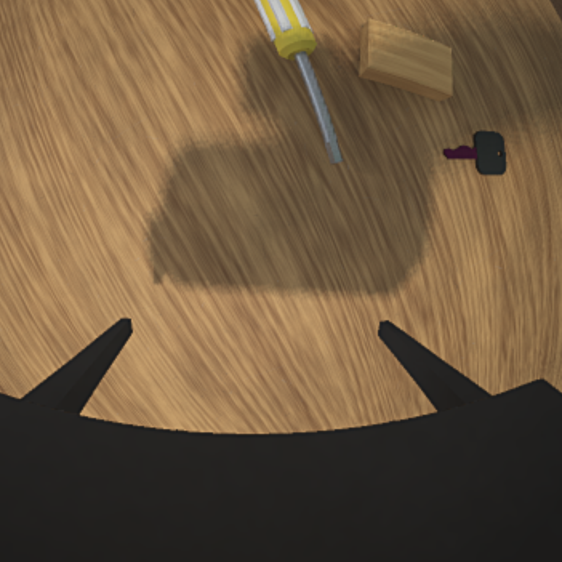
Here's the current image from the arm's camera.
Could you estimate how far the screwdriver located at (287, 28) is from the camera? Give it in centimeters. -> Roughly 9.7 centimetres.
Could you estimate how far the point at (272, 234) is from the camera? Give it in centimeters. -> Roughly 14.5 centimetres.
Could you estimate how far the block located at (405, 60) is from the camera? Give it in centimeters. -> Roughly 10.7 centimetres.
